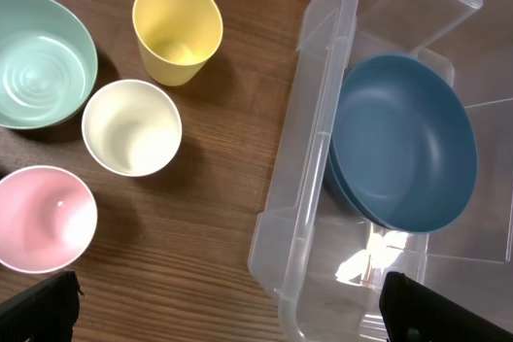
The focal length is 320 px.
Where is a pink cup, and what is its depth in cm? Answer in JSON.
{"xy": [40, 210], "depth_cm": 29.5}
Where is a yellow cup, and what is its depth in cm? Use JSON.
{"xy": [178, 24], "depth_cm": 32.2}
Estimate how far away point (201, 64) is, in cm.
27.7
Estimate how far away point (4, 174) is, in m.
0.297
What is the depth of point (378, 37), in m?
0.420
